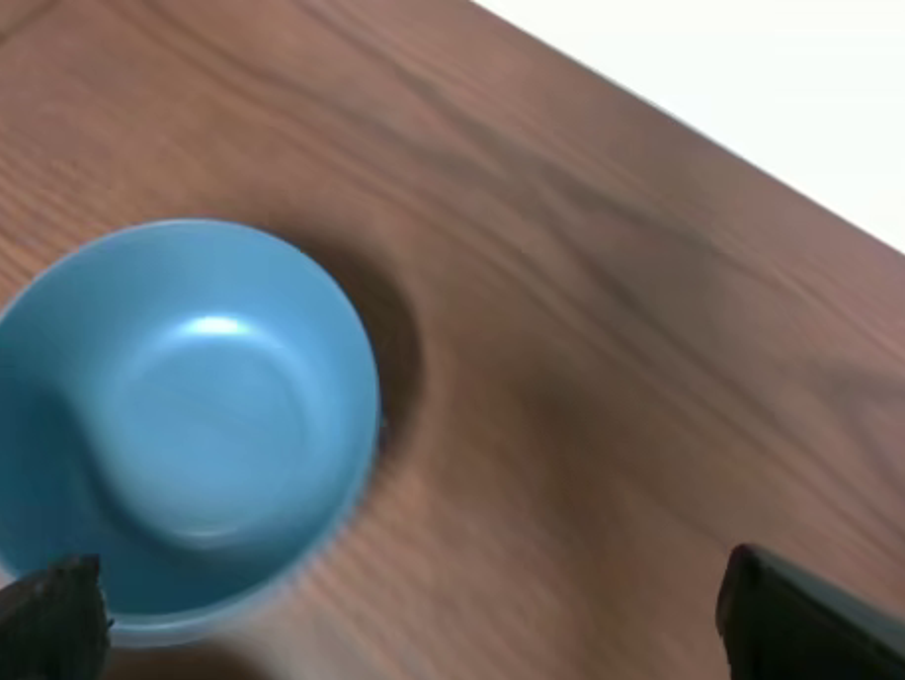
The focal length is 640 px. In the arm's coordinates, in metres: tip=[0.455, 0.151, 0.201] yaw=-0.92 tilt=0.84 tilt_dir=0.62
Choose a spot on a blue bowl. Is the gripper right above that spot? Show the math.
Blue bowl: pixel (168, 427)
Spot straight below the gripper: (375, 604)
Gap right in the image ≈ -0.102 m
Gap up in the image ≈ 0.079 m
Image right, in the arm's axes = (cos(yaw), sin(yaw)) = (cos(-0.92), sin(-0.92)) = (0.606, -0.796)
Image up, in the arm's axes = (-sin(yaw), cos(yaw)) = (0.796, 0.606)
Move = gap right × image right + gap up × image up = -0.102 × (0.606, -0.796) + 0.079 × (0.796, 0.606) = (0.001, 0.129) m
Target = tip + move = (0.455, 0.151) + (0.001, 0.129) = (0.456, 0.280) m
Distance to move = √(0.001² + 0.129²) = 0.129 m
Lined up (within 0.02 m)? 0.129 ≥ 0.02, so no
